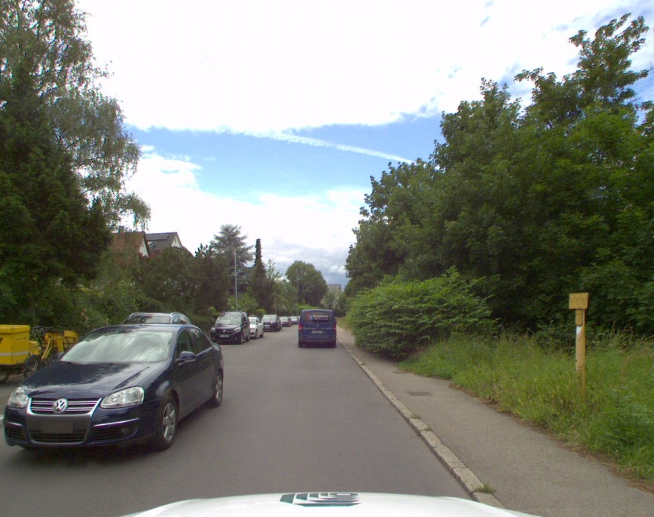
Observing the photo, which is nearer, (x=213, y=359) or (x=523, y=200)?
(x=213, y=359)

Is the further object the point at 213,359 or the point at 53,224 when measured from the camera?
the point at 53,224

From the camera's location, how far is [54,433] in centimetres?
552

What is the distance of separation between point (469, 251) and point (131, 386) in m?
14.9

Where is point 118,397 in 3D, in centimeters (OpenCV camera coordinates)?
(-240, 158, 525)

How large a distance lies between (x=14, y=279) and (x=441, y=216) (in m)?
14.3

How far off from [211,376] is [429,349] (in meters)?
7.05

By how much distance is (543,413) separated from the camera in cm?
582

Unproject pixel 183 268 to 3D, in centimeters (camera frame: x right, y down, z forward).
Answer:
(-854, 63, 2807)

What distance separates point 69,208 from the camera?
42.1 ft

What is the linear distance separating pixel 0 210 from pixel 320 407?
9423mm

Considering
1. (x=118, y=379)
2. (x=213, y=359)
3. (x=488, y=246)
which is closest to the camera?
(x=118, y=379)

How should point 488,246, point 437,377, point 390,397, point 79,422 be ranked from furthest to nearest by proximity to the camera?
point 488,246 → point 437,377 → point 390,397 → point 79,422

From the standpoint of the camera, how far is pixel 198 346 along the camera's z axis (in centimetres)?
735

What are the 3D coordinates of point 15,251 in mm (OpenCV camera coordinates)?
(-7938, -151, 11970)

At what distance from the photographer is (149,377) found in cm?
549

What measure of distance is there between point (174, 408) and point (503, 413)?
15.0 feet

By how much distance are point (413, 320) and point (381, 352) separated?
2.71 m

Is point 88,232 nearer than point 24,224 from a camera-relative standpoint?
No

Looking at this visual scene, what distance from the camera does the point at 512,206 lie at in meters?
17.3

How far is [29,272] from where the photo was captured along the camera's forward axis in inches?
483

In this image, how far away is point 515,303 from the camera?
16.6 metres

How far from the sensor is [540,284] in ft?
52.0
